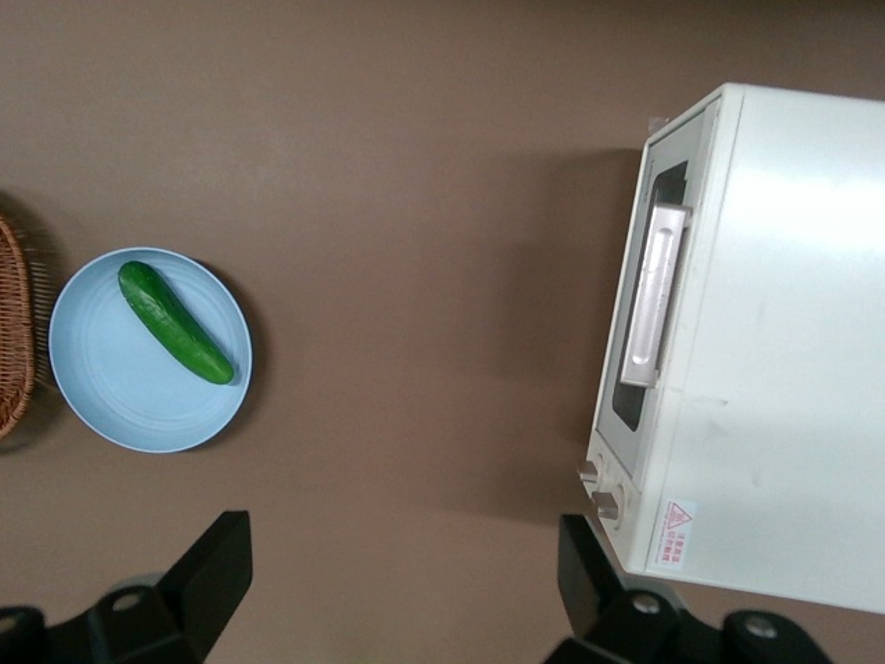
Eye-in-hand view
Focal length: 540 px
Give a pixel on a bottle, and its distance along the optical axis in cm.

I don't see the bottle anywhere in the frame.

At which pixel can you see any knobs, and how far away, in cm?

(607, 509), 43.7 cm

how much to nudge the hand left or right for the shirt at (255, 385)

I can't tell, because I don't see any shirt.

